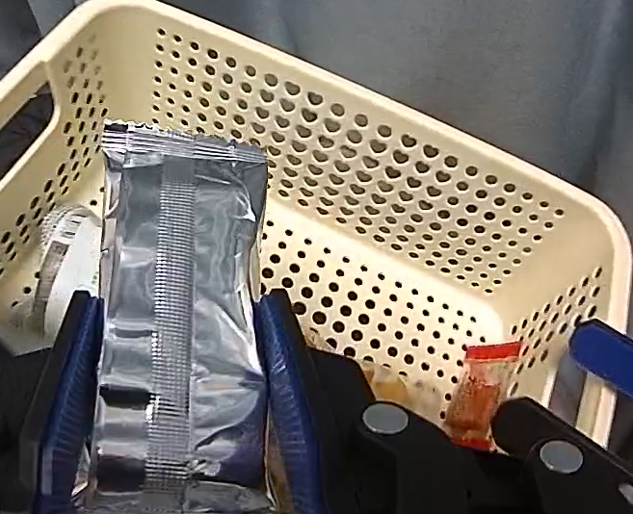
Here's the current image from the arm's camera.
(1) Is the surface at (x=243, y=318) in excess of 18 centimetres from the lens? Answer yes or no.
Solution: no
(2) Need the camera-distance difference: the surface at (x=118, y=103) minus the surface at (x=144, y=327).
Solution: Something like 19.8 centimetres.
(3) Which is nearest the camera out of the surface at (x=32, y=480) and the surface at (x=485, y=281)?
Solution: The surface at (x=32, y=480) sits closer.
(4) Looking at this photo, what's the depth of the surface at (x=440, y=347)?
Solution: 32.8 centimetres or so.
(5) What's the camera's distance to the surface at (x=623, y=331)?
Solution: The camera is 23.4 centimetres from the surface at (x=623, y=331).
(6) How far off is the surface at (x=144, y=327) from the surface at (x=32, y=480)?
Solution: approx 4.5 centimetres
